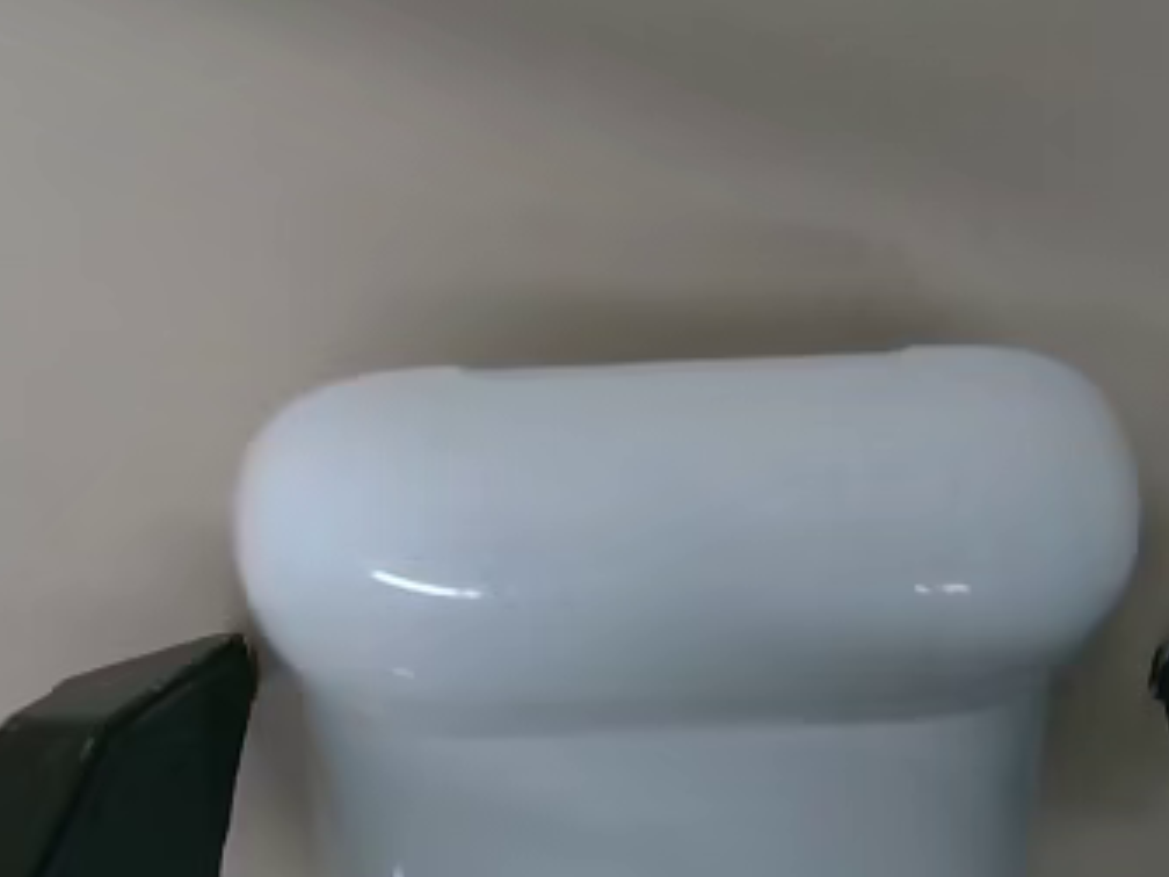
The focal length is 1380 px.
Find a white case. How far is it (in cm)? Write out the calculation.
Position in the image: (687, 687)
Edges: (308, 708), (1055, 675)
Apparent size = √((1055 − 308)² + (708 − 675)²) = 748 px
Physical size ≈ 4.7 cm
Distance from the camera = focal length × physical size / apparent size = 1380 × 4.7 / 748 = 8.7 cm
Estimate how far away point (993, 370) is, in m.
0.08
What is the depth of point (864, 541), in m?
0.08
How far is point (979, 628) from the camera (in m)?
0.08
